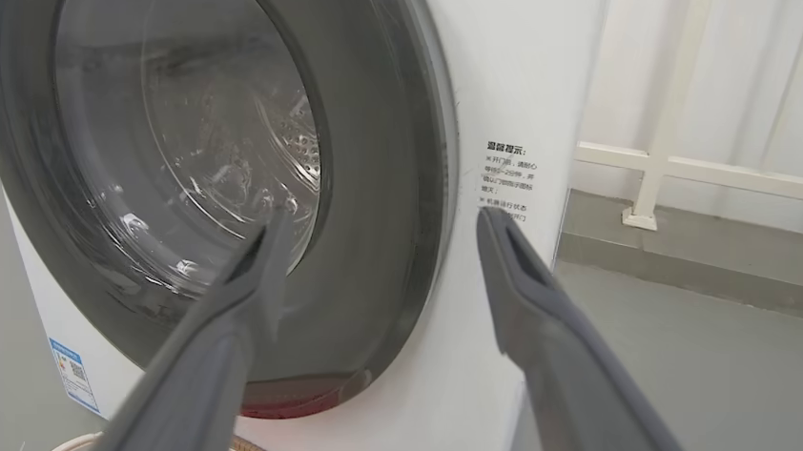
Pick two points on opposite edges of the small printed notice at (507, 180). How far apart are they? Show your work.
Physical size ~ 3.1 cm
Endpoints: (481, 175), (533, 186)
Apparent size = sqrt((533 - 481)**2 + (186 - 175)**2) = 53 px
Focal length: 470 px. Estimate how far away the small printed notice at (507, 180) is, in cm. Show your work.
Distance from the camera = focal length * physical size / apparent size = 470 * 3.1 / 53 = 27.5 cm
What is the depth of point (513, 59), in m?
0.258
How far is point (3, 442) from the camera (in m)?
0.632
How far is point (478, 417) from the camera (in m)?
0.352
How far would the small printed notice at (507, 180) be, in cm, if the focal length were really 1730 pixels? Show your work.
Distance from the camera = focal length * physical size / apparent size = 1730 * 3.1 / 53 = 101.2 cm
